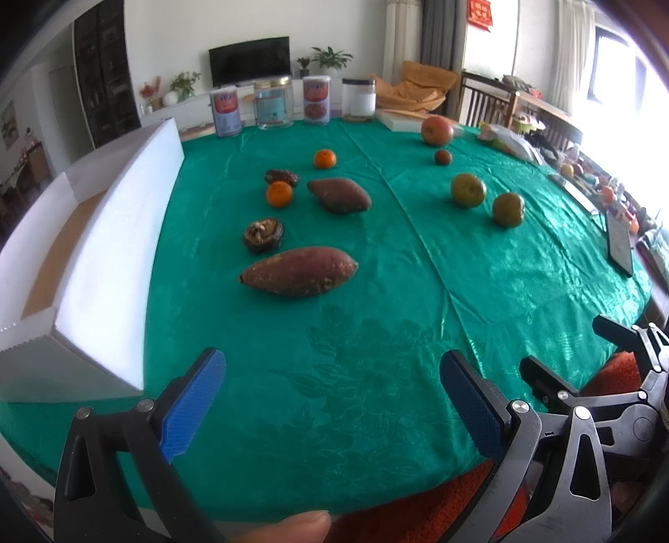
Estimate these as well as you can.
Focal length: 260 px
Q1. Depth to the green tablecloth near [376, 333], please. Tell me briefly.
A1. 19.0 cm.

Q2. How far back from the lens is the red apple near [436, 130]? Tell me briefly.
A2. 42.4 cm from the camera.

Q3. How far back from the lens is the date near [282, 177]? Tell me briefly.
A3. Close to 29.6 cm.

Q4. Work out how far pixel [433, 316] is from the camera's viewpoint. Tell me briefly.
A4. I'd say 19.9 cm.

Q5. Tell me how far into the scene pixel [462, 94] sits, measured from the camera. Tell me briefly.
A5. Its depth is about 176.5 cm.

